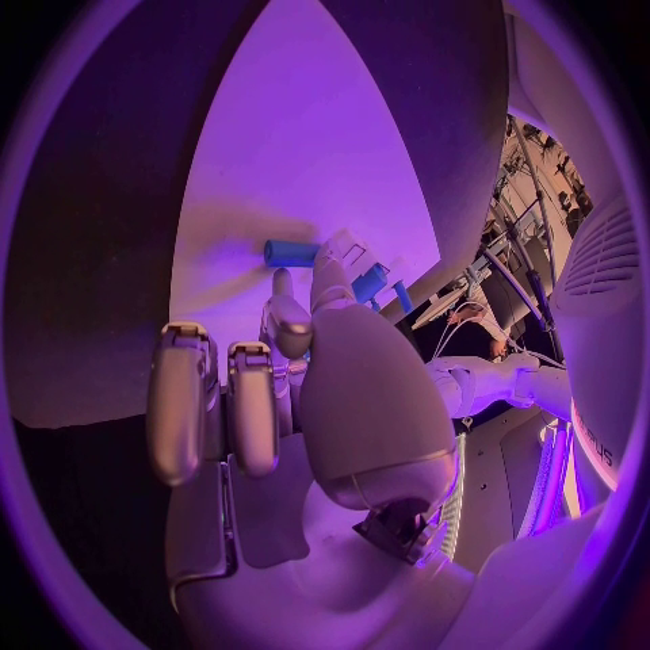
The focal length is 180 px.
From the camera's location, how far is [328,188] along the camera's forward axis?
0.10 m

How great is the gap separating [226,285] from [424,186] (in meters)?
0.18

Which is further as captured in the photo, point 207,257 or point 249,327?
point 249,327

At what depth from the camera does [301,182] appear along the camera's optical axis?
0.09 m

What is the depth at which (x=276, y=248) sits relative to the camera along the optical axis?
0.11m

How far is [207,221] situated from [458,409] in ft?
1.56

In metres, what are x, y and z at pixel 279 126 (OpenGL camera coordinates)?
(-0.018, 0.069, -0.061)

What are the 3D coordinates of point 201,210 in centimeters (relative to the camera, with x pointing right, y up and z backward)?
(-5.9, 4.5, -7.2)

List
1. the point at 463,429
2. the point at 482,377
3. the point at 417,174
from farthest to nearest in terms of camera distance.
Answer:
the point at 463,429, the point at 482,377, the point at 417,174

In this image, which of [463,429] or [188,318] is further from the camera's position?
[463,429]

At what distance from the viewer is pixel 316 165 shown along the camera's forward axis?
0.08m

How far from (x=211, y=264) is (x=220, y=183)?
4.6 centimetres

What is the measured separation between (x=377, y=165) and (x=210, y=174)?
0.10 meters

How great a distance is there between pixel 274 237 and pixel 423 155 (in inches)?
4.79

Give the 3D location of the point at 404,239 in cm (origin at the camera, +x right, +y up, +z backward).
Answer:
(9.6, 7.8, -18.7)

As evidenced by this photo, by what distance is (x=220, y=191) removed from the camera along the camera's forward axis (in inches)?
2.79

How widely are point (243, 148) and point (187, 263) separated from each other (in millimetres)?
63

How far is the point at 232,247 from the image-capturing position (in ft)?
0.33

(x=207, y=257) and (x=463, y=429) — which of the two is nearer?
(x=207, y=257)

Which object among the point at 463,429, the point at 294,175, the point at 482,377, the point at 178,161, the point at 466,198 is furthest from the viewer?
the point at 463,429

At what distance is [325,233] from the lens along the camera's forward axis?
0.13 meters

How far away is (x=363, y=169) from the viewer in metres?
0.10

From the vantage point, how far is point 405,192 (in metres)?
0.13
